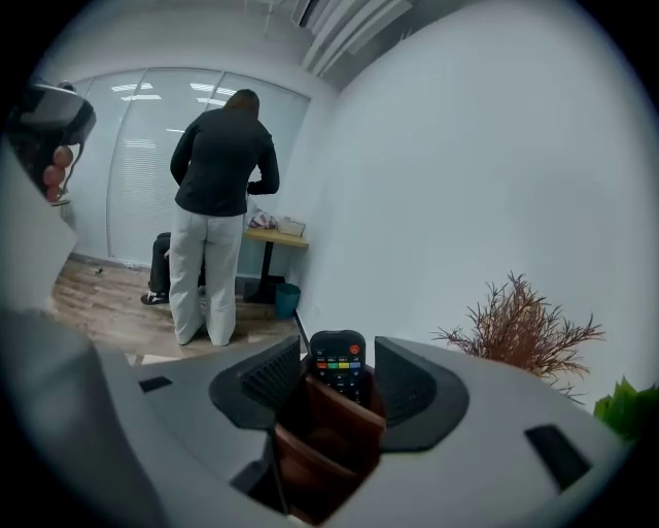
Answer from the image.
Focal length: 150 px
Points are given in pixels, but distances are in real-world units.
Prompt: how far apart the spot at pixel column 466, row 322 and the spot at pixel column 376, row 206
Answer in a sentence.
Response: distance from the spot at pixel column 466, row 322 to the spot at pixel column 376, row 206 is roughly 54 cm

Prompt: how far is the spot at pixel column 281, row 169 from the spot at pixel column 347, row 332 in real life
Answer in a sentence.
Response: A straight line from the spot at pixel column 347, row 332 to the spot at pixel column 281, row 169 would be 189 cm long.

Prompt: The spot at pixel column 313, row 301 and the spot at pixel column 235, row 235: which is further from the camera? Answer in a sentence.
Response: Between the spot at pixel column 235, row 235 and the spot at pixel column 313, row 301, the one that lies farther from the camera is the spot at pixel column 313, row 301.

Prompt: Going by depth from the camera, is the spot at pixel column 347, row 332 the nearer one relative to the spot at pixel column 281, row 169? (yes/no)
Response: Yes

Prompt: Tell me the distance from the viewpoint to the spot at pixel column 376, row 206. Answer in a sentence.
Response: The picture puts the spot at pixel column 376, row 206 at a depth of 65 cm.

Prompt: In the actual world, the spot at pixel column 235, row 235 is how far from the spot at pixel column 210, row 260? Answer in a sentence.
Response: Taking depth into account, the spot at pixel column 235, row 235 and the spot at pixel column 210, row 260 are 22 cm apart.

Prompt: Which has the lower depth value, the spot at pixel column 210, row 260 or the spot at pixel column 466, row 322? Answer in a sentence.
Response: Weighing the spot at pixel column 210, row 260 against the spot at pixel column 466, row 322 for camera distance, the nearer is the spot at pixel column 466, row 322.

